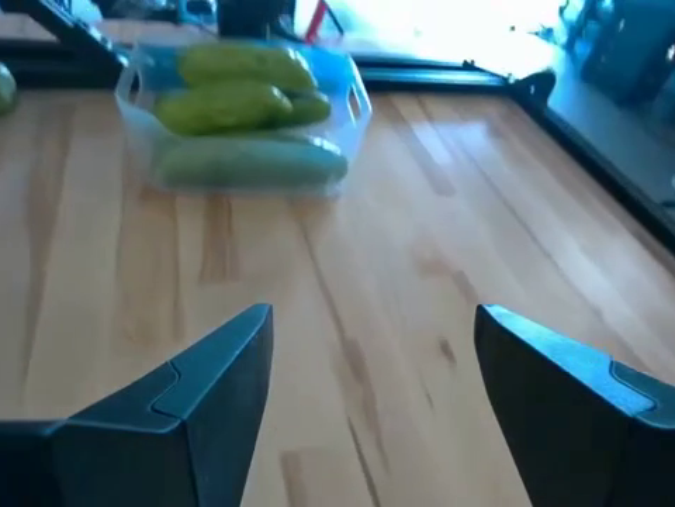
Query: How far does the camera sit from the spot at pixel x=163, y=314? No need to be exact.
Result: 30 centimetres
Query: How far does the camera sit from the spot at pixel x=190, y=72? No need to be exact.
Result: 39 centimetres
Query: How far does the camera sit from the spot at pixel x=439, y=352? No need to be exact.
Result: 32 centimetres
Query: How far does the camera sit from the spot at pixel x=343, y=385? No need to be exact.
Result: 29 centimetres
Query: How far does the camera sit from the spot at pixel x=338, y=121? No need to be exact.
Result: 41 centimetres
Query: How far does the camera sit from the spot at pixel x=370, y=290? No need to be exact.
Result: 35 centimetres
